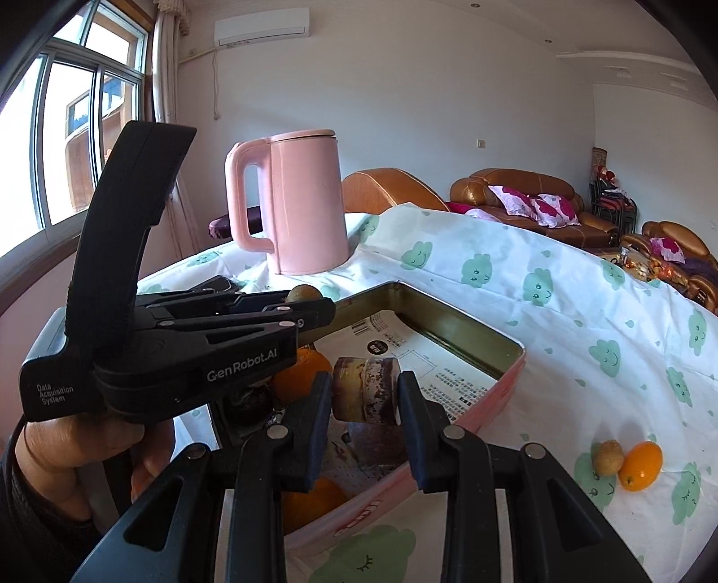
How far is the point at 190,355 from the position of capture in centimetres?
7.4

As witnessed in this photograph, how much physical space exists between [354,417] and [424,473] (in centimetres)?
5.6

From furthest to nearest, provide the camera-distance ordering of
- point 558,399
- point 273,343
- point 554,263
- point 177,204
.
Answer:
point 177,204 > point 554,263 > point 558,399 > point 273,343

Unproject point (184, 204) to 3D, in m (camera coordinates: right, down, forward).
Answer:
(-1.293, -0.760, 1.596)

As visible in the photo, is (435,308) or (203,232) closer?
(435,308)

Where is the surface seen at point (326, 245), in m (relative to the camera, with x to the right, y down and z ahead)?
(-0.053, -0.095, 0.405)

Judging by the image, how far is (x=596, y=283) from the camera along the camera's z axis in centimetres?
26.6

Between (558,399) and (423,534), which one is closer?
(423,534)

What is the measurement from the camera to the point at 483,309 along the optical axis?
299 mm

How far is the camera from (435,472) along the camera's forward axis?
62 millimetres

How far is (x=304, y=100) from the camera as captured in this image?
176.4 centimetres

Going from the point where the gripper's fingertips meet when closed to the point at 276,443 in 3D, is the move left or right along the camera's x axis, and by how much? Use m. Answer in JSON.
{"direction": "left", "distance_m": 0.026}

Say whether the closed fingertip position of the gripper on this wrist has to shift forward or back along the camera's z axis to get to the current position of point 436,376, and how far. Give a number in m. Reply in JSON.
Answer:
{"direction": "forward", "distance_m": 0.087}

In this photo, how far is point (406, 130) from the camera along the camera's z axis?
6.911 ft

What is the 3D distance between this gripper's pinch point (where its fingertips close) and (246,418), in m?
0.10

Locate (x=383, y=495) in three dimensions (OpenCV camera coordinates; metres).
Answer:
(0.009, 0.084, 0.104)

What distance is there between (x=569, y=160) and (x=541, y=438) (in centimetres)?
421.2

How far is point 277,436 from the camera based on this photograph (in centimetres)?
7.3

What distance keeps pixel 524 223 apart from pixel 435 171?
1014 millimetres

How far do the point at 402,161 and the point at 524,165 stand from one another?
1603 millimetres

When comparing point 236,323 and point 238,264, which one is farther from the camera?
point 238,264

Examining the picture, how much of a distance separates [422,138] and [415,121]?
7.29 inches

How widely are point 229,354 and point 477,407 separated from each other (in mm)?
123

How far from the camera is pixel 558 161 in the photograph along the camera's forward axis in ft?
8.35

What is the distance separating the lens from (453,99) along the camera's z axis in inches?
79.45

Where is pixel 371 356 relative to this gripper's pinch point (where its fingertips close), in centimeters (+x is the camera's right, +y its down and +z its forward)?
(0.7, 0.5, 11.4)

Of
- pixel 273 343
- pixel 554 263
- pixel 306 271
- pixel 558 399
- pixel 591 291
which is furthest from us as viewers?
pixel 306 271
